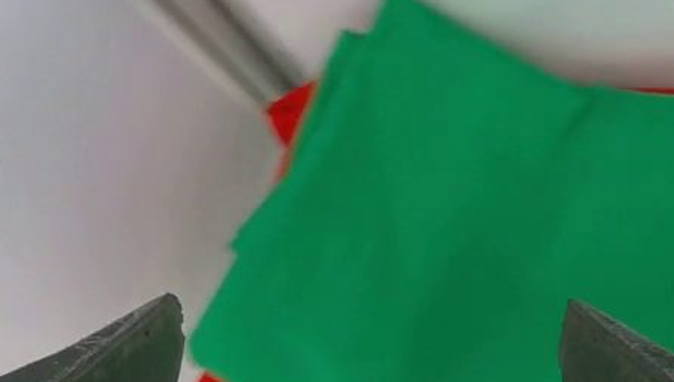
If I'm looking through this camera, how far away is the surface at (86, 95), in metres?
Estimated at 0.344 metres.

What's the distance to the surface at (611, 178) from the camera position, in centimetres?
The camera is 29.5 centimetres from the surface at (611, 178).

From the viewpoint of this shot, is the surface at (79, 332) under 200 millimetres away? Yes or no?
No.

